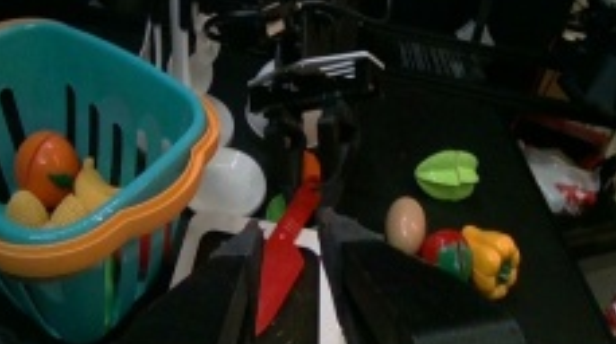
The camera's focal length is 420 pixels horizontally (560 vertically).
From the camera's view, which side of the yellow-red pepper at pixel 496,256 should I push, right or left, to slide it toward the red knife at pixel 283,262? right
Suppose I rotate this shot 90° clockwise to make it portrait. Will the red knife at pixel 283,262 sit higher or lower in the frame than the yellow-red pepper at pixel 496,256? higher
